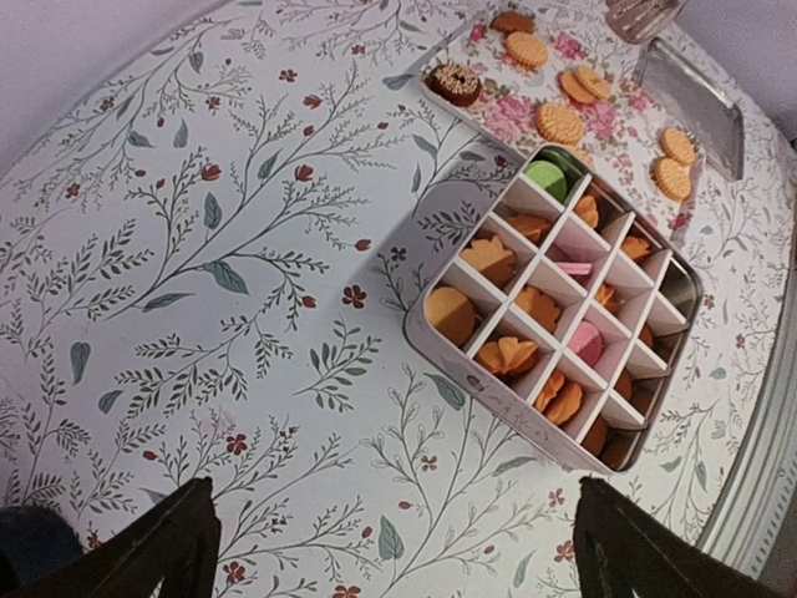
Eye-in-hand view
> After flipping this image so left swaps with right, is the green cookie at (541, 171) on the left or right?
left
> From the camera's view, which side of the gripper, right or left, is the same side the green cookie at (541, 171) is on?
right
